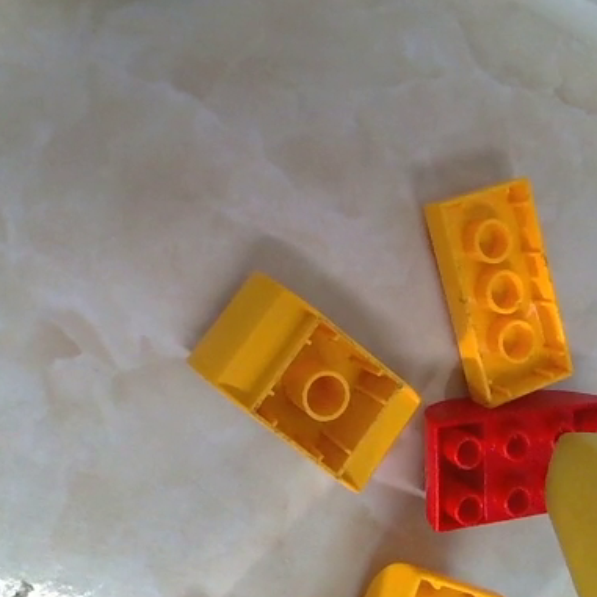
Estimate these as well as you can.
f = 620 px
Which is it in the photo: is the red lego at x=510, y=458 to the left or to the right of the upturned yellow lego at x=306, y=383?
right
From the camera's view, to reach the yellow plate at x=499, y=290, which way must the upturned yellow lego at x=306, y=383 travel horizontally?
right
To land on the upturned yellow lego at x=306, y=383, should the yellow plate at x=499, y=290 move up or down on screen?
down
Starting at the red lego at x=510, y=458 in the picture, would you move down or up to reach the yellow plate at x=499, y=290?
up
